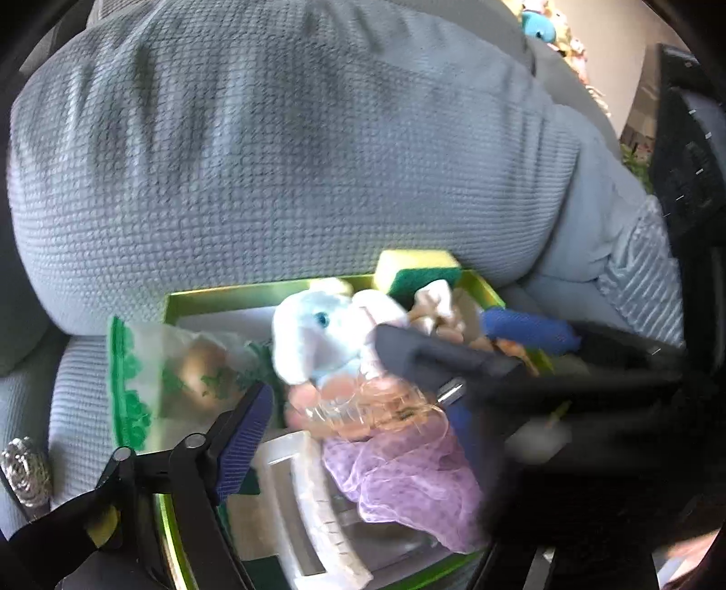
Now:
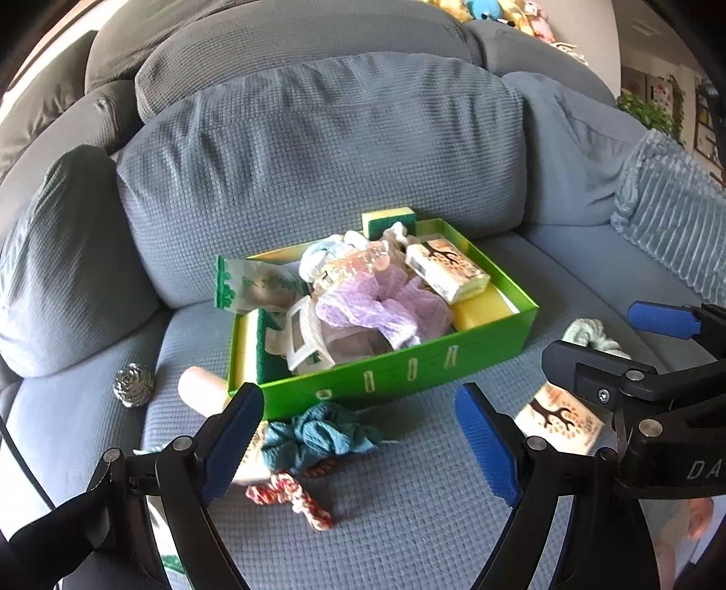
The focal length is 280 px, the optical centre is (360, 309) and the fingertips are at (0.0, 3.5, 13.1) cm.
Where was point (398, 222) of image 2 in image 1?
[441, 280]
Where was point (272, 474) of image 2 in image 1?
out of view
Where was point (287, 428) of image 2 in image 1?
out of view
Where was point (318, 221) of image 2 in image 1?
[309, 250]
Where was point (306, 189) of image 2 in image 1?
[303, 189]
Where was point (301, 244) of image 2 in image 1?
[268, 284]
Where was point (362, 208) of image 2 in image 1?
[386, 242]
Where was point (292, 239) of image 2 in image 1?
[257, 273]
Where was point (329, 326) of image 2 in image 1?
[351, 501]
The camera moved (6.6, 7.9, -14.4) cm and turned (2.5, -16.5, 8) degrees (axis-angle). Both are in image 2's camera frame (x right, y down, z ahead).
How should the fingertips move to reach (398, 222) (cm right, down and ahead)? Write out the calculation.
In image 1: (441, 280)
Lens distortion: small
Corrected for the turn = (441, 280) rotated by (-2.5, 16.5, -8) degrees = (533, 271)
Disparity in x = 533 - 398 = 135 px
Pixels from centre = 533 - 360 = 173 px
Depth = (focal length * move right - pixels from centre * move ahead) / disparity = (280 * 6.6 - 173 * (-14.4)) / 135 = (1848 - (-2491.2)) / 135 = 4339.2 / 135 = 32.1 cm
Right of the camera ≈ 4.5 cm
Down from the camera ≈ -10.5 cm
Offset = (right, down, depth) - fingertips = (4.5, -10.5, 32.1) - (0.0, 3.5, 13.1) = (4.5, -14.0, 19.0) cm
Between the fingers? no
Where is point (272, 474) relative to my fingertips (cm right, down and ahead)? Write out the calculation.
In image 1: out of view, so can't triangulate
Depth ≈ 18.2 cm
Right of the camera ≈ -6.7 cm
Down from the camera ≈ 12.7 cm
Offset = (right, down, depth) - fingertips = (-6.7, 12.7, 18.2) - (0.0, 3.5, 13.1) = (-6.7, 9.2, 5.1) cm
Between the fingers? no
